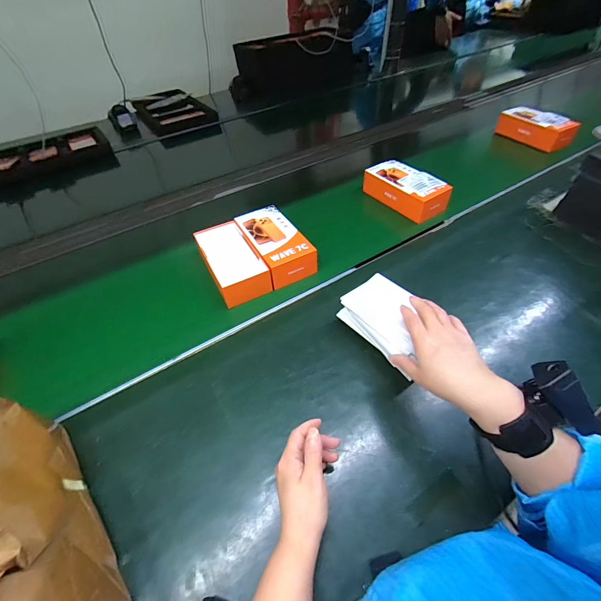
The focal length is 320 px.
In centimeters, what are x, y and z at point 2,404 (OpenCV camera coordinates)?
(-32.8, 11.5, 35.0)

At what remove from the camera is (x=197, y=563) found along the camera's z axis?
13.63 inches

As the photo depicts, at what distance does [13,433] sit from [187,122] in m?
1.133

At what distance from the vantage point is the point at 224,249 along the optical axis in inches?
23.16

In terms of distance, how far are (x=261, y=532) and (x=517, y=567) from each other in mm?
256

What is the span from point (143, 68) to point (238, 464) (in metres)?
1.553

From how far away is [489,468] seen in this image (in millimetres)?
391

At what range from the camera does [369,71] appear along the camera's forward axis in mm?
1472

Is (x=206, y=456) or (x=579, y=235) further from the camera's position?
(x=579, y=235)

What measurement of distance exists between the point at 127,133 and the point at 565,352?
1.431 metres

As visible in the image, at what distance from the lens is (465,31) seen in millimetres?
1986

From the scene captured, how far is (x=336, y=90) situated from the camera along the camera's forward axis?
1.581 meters

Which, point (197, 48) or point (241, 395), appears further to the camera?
point (197, 48)

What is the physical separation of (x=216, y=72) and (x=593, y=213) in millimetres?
1423

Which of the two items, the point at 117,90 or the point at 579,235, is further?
the point at 117,90

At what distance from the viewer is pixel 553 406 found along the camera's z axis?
29.3 centimetres

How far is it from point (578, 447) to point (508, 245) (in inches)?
17.71

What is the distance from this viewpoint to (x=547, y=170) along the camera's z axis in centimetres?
77.4

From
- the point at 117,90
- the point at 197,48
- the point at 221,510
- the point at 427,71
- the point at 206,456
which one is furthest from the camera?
the point at 427,71

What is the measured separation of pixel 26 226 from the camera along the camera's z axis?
96.7 cm

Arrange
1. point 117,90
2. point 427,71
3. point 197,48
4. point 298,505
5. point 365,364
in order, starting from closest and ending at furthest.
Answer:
1. point 298,505
2. point 365,364
3. point 117,90
4. point 197,48
5. point 427,71

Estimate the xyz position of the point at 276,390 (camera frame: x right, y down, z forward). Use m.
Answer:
(-0.034, 0.130, 0.459)

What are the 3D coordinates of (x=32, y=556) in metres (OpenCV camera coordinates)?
(-0.215, 0.205, 0.254)
